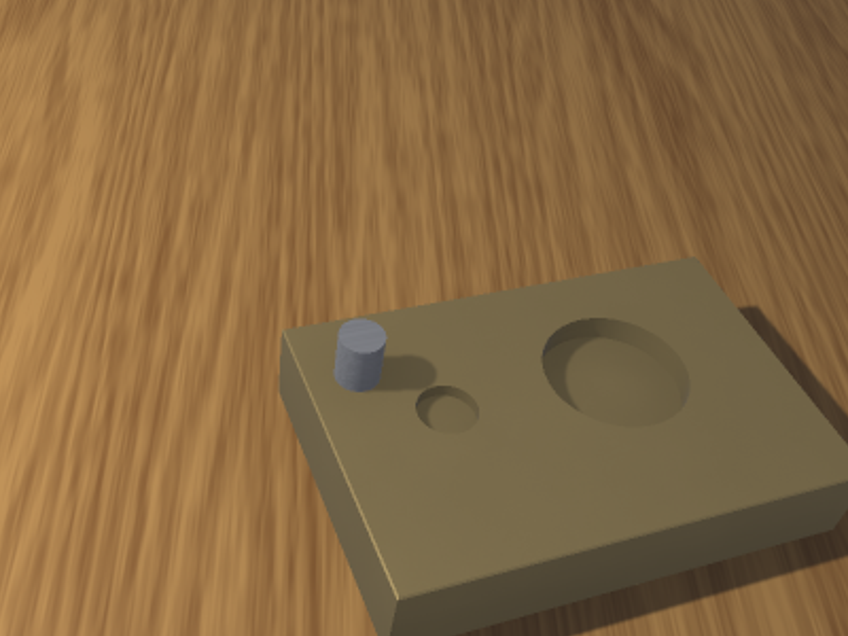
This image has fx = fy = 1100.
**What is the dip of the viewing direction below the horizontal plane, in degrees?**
43°.

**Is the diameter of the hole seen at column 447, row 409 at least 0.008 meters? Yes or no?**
Yes.

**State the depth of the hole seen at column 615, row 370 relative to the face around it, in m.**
0.008 meters.

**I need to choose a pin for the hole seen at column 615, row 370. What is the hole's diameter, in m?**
0.042 meters.

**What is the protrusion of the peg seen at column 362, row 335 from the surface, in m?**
0.015 meters.

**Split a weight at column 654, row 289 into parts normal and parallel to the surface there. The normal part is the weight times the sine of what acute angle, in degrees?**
90°.

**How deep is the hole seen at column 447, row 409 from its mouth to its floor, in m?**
0.004 meters.

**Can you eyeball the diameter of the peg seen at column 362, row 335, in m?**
0.013 meters.

